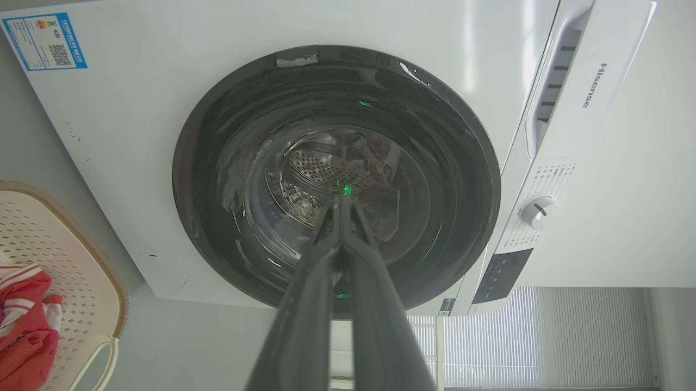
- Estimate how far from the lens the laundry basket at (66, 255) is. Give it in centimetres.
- It's roughly 36.0 cm from the lens.
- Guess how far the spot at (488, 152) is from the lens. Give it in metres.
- It's 0.356 m away.
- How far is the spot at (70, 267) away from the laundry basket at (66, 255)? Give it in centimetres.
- It's about 2.7 cm.
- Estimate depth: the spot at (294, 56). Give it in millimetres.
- Roughly 307 mm.
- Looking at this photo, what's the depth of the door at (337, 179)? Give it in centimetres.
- Maybe 48.8 cm.
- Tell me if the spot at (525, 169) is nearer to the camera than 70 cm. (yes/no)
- yes
